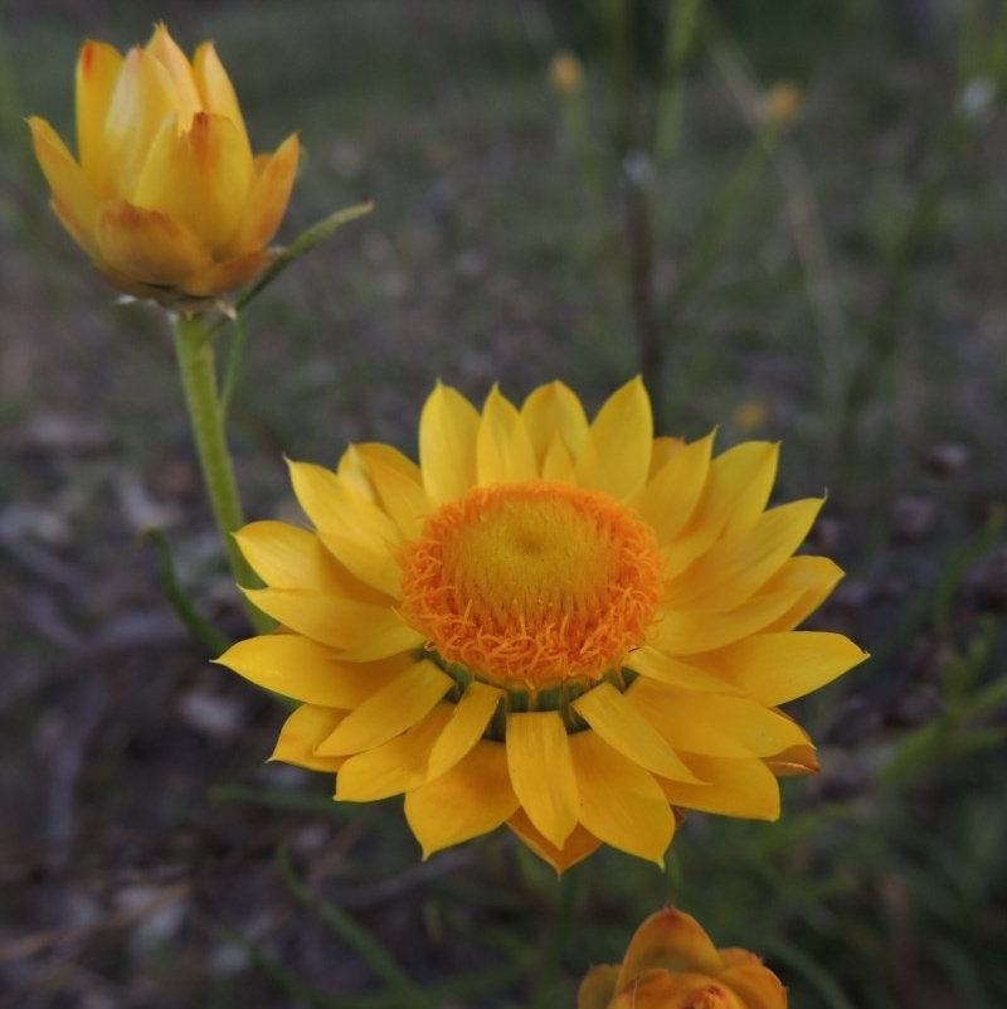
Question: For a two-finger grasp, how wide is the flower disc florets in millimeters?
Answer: 16 millimetres.

